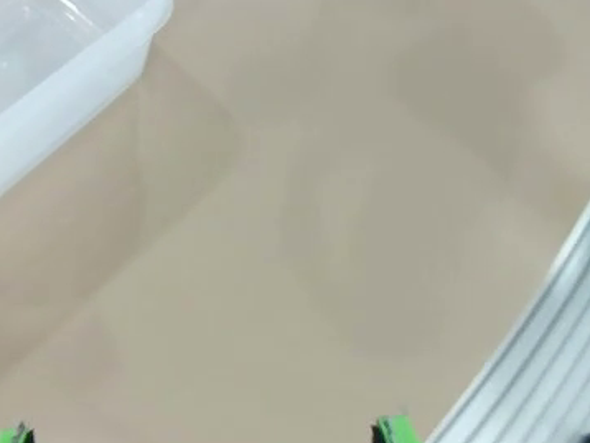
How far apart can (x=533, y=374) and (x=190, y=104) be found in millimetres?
491

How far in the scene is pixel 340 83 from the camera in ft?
1.777

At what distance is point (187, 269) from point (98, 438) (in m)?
0.142

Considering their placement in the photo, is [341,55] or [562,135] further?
[562,135]

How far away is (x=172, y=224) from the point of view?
1.482 ft

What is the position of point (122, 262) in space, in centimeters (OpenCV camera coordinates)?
(-12.8, 3.0, 43.1)

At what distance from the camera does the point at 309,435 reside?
42.2 centimetres

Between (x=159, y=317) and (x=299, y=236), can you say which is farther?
(x=299, y=236)

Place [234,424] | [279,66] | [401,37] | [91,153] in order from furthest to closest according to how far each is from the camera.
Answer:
1. [401,37]
2. [279,66]
3. [91,153]
4. [234,424]

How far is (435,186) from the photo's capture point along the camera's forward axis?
528mm

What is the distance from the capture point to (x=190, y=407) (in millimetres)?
407

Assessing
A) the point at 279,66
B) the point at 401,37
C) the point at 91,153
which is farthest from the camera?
the point at 401,37

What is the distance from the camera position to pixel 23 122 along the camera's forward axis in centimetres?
34.1

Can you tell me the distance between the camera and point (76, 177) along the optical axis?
445 mm

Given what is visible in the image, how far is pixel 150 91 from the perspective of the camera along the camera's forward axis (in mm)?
489

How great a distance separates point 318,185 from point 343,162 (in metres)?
0.034

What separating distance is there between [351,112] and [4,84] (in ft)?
0.993

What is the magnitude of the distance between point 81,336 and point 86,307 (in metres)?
0.022

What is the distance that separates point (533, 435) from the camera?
62.9 cm

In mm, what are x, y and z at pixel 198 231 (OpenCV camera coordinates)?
(-74, 7, 456)

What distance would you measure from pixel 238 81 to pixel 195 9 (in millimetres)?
90

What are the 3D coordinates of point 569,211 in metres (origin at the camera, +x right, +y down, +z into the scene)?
(0.280, -0.014, 0.565)

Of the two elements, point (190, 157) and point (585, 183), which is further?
point (585, 183)
